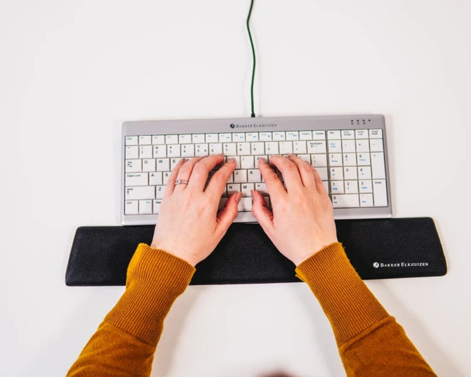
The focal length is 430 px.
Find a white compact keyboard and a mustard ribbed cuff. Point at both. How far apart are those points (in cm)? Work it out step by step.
White compact keyboard: at (253, 141), depth: about 59.0 cm
Mustard ribbed cuff: at (341, 292), depth: about 52.1 cm
Offset in the image plane: about 21.7 cm
Depth offset = 59.0 - 52.1 = 6.9 cm
Straight-line distance = sqrt(offset in the image plane^2 + depth offset^2) = sqrt(21.7^2 + 6.9^2) = 22.8 cm
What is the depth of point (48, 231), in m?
0.61
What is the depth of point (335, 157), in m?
0.59
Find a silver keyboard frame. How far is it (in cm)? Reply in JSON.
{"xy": [259, 127], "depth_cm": 59.3}
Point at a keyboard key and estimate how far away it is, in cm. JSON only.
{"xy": [139, 192], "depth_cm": 58.6}
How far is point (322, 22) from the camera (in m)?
0.64
